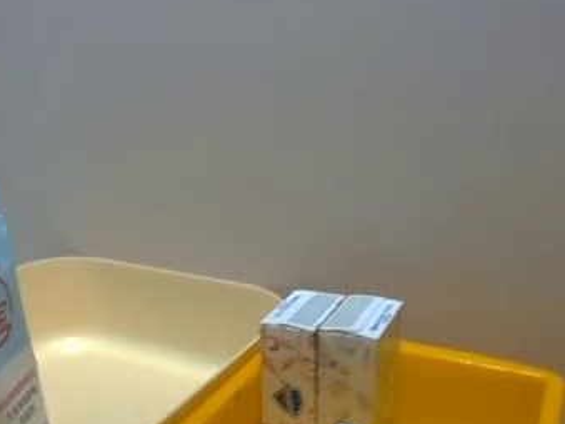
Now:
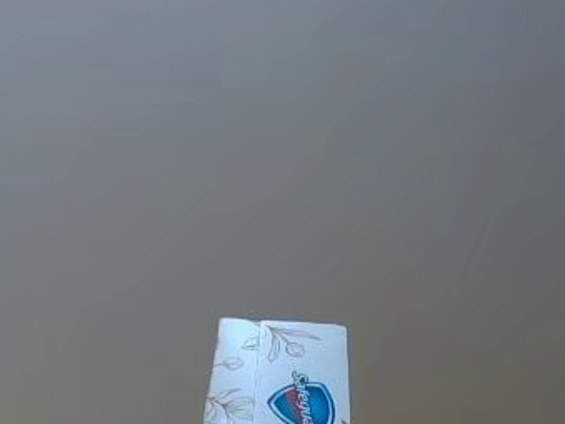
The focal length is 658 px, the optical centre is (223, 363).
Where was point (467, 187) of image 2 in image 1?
out of view
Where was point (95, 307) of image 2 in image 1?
out of view
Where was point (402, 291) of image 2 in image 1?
out of view
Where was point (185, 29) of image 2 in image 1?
out of view
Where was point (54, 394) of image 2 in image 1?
[365, 96]
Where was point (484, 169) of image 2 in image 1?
out of view
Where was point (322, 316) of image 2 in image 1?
out of view
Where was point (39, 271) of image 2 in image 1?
out of view
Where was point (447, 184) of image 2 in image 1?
out of view
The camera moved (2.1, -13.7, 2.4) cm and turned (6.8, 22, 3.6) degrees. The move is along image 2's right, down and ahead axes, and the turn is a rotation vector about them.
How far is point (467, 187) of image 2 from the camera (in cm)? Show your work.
Match in image 1: out of view, so can't triangulate
Depth ≈ 33.1 cm
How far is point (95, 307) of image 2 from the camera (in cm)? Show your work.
Match in image 1: out of view, so can't triangulate
Depth ≈ 38.1 cm
